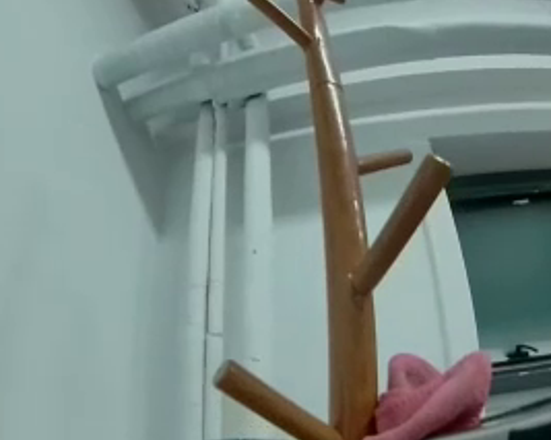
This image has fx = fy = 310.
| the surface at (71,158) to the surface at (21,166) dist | 0.168 meters |
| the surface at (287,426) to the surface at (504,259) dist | 1.297 meters |
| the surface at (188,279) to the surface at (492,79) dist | 1.177 meters |
